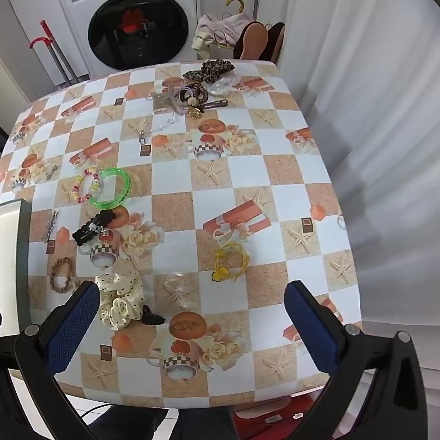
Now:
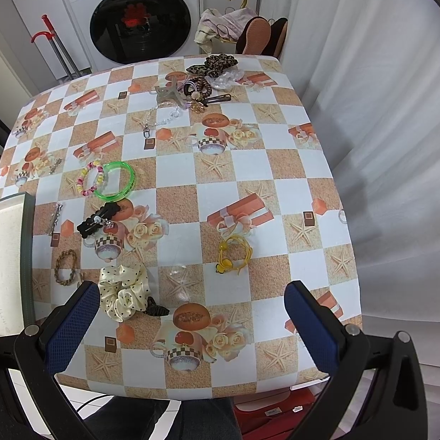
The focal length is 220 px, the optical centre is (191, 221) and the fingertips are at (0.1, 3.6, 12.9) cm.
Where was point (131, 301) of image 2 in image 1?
[126, 309]
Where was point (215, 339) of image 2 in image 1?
[212, 348]
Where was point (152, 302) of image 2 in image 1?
[147, 311]
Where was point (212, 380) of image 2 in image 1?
[209, 389]
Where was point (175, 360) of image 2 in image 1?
[171, 369]
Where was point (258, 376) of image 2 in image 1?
[256, 385]
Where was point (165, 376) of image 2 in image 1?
[162, 385]
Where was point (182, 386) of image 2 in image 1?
[179, 395]
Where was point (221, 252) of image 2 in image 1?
[217, 260]
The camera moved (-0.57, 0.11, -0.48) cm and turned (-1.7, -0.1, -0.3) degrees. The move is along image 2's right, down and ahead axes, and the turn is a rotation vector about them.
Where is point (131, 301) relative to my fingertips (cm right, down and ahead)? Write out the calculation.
In image 1: (126, 309)
Lens distortion: too large to triangulate
Depth ≈ 27.2 cm
Right of the camera ≈ -8.0 cm
Down from the camera ≈ 10.7 cm
From the fingertips = (right, down, depth) - fingertips = (-8.0, 10.7, 27.2) - (0.1, 3.6, 12.9) = (-8.1, 7.1, 14.3) cm
Would closing now pinch that exact spot? no
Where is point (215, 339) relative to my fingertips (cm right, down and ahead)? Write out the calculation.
In image 1: (212, 348)
Lens distortion: too large to triangulate
Depth ≈ 28.0 cm
Right of the camera ≈ 3.5 cm
Down from the camera ≈ 17.0 cm
From the fingertips = (right, down, depth) - fingertips = (3.5, 17.0, 28.0) - (0.1, 3.6, 12.9) = (3.4, 13.4, 15.1) cm
Would closing now pinch that exact spot? no
